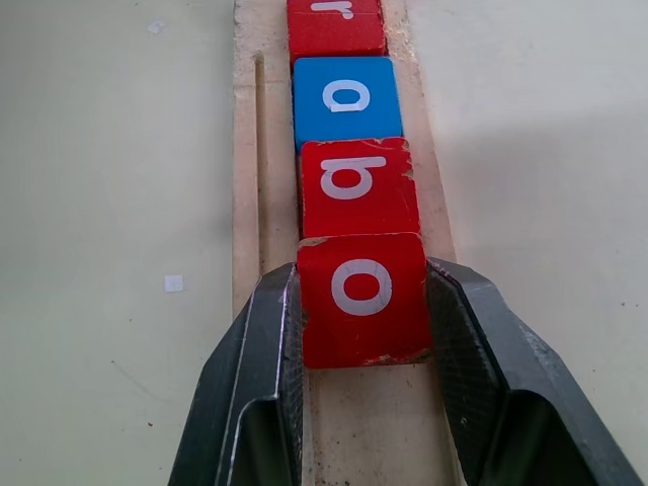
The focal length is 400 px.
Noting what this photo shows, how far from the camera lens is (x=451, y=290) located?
0.078 metres

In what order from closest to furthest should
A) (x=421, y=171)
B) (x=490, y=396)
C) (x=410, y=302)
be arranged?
(x=490, y=396) → (x=410, y=302) → (x=421, y=171)

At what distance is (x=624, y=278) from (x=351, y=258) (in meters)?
0.085

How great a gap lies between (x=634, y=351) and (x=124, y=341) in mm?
141

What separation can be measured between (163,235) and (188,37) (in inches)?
3.00

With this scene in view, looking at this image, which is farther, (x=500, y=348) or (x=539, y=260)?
(x=539, y=260)

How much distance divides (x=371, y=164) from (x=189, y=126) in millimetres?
64

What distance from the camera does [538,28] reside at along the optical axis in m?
0.149

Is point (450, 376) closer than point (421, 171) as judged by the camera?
Yes

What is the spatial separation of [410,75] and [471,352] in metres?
0.100

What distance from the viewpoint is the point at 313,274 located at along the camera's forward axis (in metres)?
0.095

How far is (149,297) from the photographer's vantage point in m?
0.113

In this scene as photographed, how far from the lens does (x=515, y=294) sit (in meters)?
0.115

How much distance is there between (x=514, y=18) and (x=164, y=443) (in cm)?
18.4

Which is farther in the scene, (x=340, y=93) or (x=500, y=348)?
(x=340, y=93)

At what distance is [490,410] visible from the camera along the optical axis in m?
0.061

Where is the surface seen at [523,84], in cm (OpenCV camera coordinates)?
(7.3, -5.6, 14.0)

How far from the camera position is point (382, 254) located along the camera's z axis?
0.315ft

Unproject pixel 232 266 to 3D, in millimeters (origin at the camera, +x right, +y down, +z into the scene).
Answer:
(-25, 7, 116)

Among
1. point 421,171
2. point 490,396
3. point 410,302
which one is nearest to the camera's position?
point 490,396

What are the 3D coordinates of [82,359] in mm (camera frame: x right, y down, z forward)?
(-64, 32, 107)

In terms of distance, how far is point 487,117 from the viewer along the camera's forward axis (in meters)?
0.135

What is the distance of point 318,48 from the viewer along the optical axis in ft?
0.422
